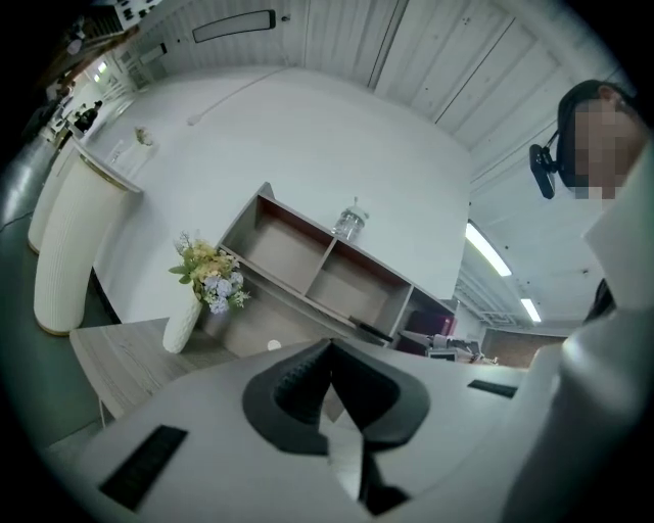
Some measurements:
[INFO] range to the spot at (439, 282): 661 mm
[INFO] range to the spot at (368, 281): 607 mm
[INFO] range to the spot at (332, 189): 659 mm
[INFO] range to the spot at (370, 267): 551 mm
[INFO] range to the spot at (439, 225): 719 mm
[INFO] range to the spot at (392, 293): 574 mm
